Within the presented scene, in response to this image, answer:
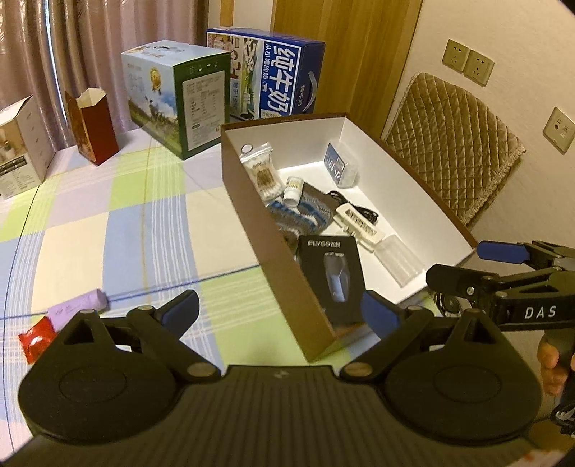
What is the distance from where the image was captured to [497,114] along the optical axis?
20.14 inches

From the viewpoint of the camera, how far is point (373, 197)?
47.5 cm

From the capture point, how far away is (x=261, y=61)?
1.583 feet

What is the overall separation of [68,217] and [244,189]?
0.349 meters

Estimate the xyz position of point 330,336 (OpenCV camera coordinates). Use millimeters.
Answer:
(41, 87, 208)

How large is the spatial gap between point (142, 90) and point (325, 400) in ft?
2.021

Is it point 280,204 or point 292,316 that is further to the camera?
point 280,204

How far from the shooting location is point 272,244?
0.291 metres

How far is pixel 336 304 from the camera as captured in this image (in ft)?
0.983

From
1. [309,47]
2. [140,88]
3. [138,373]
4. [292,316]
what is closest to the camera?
[138,373]

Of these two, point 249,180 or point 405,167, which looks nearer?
point 249,180

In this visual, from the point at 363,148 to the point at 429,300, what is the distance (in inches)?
11.33

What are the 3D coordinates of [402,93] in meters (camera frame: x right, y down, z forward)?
(0.431, -0.493, 0.799)

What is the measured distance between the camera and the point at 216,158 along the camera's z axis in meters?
0.522

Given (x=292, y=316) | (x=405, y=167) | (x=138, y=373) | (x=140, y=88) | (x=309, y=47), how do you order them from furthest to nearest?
1. (x=140, y=88)
2. (x=309, y=47)
3. (x=405, y=167)
4. (x=292, y=316)
5. (x=138, y=373)

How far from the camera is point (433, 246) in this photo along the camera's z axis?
0.367 m

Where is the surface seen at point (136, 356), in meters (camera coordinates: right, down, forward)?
(-0.039, 0.034, 0.060)

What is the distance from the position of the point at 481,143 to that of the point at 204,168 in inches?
27.45

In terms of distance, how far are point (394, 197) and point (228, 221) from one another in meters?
0.278

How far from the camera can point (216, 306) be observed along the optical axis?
1.089 ft

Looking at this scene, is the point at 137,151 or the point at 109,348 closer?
the point at 109,348

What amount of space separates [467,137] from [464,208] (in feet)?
0.667

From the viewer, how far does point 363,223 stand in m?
0.413
